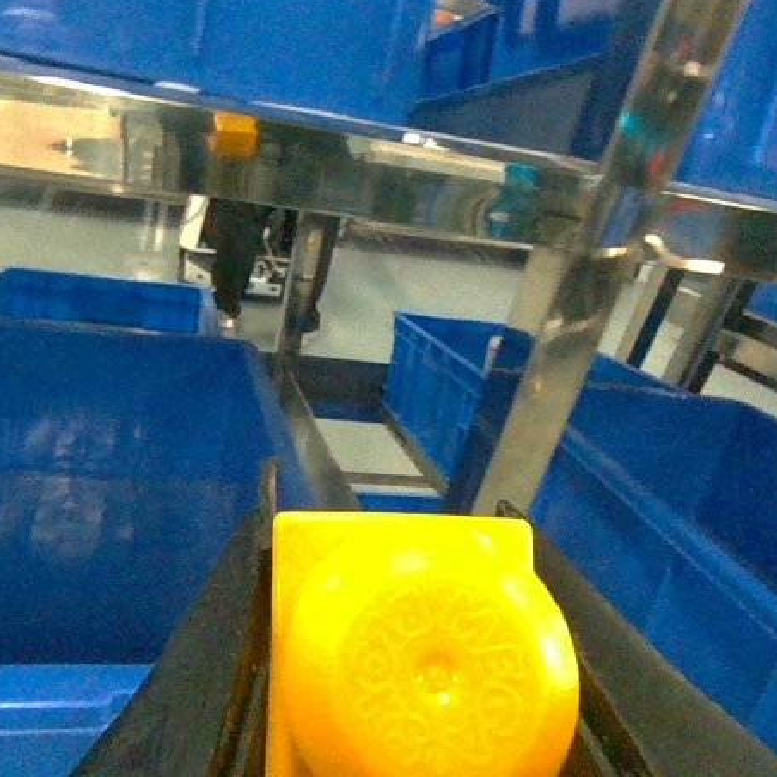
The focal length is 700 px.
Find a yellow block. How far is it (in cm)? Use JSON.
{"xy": [422, 657], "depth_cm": 6.5}
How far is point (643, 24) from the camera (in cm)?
32.1
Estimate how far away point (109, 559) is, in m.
0.637
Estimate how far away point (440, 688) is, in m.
0.065
